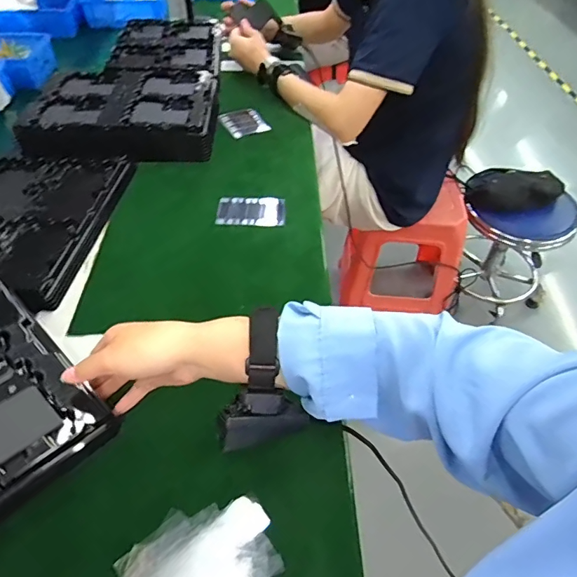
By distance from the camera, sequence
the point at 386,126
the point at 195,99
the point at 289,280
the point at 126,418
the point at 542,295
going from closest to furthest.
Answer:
1. the point at 126,418
2. the point at 289,280
3. the point at 195,99
4. the point at 386,126
5. the point at 542,295

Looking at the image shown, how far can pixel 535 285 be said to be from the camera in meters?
1.433

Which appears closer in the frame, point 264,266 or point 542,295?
point 264,266

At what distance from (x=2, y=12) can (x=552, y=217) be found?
1.483 meters

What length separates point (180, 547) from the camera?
365 mm

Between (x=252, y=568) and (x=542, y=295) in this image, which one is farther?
(x=542, y=295)

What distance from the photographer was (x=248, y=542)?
0.362 m

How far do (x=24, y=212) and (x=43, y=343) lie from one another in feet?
0.857

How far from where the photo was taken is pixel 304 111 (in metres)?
0.855

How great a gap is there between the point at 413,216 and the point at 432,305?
0.368 m

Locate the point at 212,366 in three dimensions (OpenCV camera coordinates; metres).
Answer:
(-0.062, 0.064, 0.369)

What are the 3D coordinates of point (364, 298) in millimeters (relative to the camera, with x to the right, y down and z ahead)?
(221, 29, 1291)

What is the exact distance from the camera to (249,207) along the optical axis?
0.668m

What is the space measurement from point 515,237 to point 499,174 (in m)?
0.180

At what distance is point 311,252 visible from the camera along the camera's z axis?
60.0 centimetres

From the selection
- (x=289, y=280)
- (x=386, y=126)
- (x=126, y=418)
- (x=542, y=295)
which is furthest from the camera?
(x=542, y=295)

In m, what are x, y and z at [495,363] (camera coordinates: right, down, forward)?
(0.144, 0.052, 0.304)

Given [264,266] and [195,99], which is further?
[195,99]

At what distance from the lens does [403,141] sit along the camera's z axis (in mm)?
923

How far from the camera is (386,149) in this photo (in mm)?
954

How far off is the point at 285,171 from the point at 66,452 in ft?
1.619

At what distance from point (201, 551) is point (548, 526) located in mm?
261

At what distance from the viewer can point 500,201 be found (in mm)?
1213
